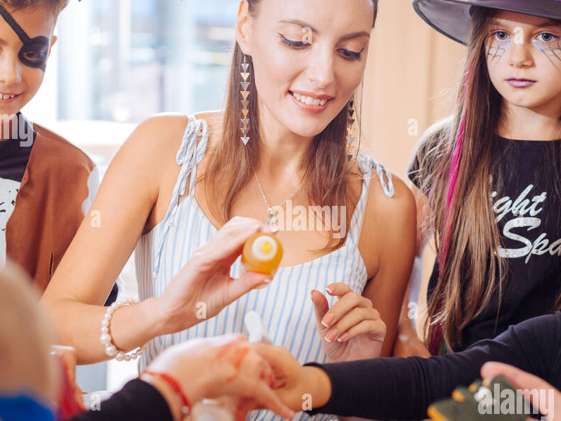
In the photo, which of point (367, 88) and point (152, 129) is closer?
point (152, 129)

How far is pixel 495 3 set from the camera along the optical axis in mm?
1286

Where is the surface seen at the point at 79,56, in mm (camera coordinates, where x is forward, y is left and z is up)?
(3358, 832, 637)

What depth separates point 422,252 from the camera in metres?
1.50

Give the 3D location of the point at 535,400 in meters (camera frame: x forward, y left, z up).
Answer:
(0.84, -0.28, -0.21)

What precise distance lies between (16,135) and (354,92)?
611 mm

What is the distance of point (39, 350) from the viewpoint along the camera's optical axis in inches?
21.2

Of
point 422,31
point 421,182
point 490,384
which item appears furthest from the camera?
point 422,31

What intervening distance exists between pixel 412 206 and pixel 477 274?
229mm

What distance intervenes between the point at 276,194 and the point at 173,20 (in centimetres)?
189

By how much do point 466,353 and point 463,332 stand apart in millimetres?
247

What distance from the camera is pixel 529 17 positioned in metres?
1.29

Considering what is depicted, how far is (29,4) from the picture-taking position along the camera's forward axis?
55.3 inches

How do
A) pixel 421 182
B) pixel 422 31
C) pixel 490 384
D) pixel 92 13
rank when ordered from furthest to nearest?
pixel 92 13 → pixel 422 31 → pixel 421 182 → pixel 490 384

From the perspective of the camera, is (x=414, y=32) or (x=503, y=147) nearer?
(x=503, y=147)

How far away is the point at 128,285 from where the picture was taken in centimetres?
350

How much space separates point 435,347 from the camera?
1389mm

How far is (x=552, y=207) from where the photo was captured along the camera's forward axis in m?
1.31

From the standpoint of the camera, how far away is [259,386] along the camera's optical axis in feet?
2.81

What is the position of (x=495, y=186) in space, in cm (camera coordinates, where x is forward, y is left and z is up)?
(134, -36, 4)

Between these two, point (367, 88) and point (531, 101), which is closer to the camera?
point (531, 101)

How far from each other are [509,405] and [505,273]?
53 cm

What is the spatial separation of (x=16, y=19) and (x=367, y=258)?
74 cm
